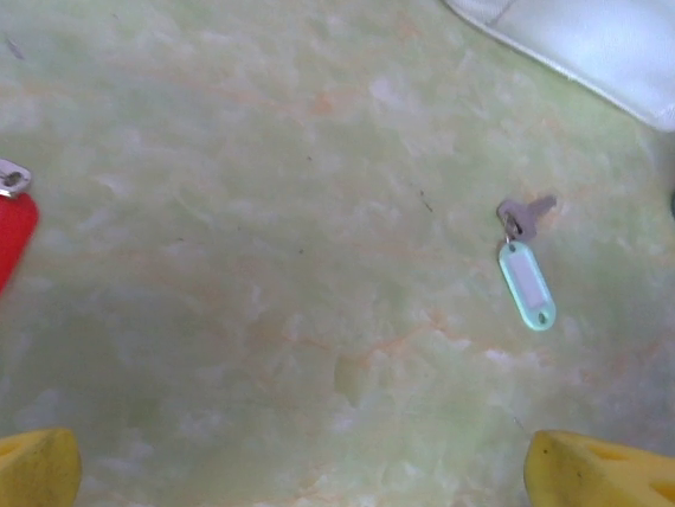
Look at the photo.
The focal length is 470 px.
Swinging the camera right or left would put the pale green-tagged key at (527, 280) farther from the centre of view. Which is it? left
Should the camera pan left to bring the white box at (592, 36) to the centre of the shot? no
